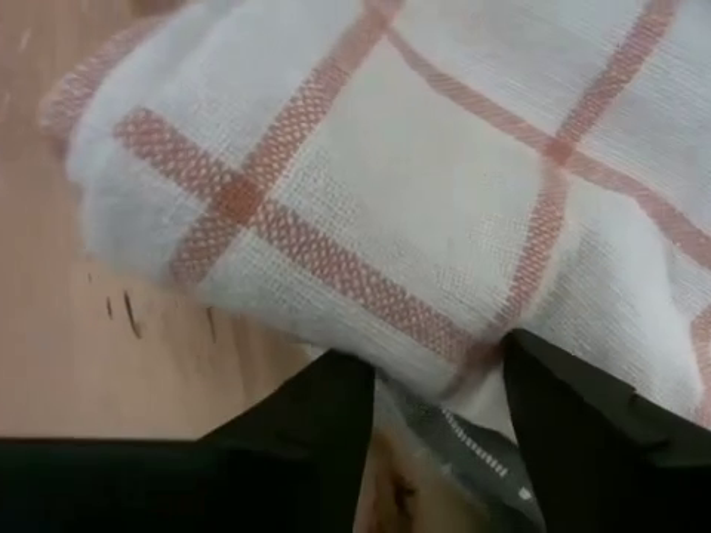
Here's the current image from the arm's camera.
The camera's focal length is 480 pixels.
Please tell me the depth of point (608, 418) as seen from the camera.
Depth: 62 mm.
nearer the camera? point (397, 54) or point (276, 212)
Point (276, 212) is closer.
How much distance separates the camera from point (336, 65)?
Its depth is about 105 mm.
distance from camera to point (661, 336)?
Maybe 105 mm.
Can you estimate how far point (397, 54) is from point (336, 65)?
It comes to 18 mm.
Looking at this photo, what's the depth of point (187, 30)?
104 mm from the camera.
Q: distance between point (276, 212) and point (187, 30)?
~46 mm
